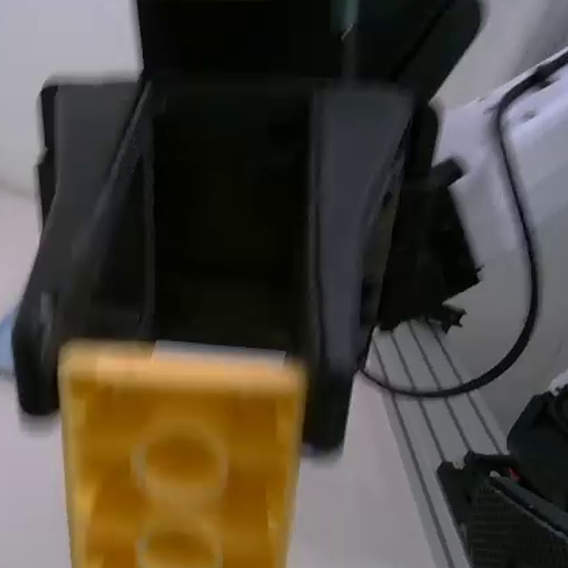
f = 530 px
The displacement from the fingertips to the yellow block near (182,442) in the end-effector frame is 0.005 m to the left, 0.025 m up and 0.012 m back.
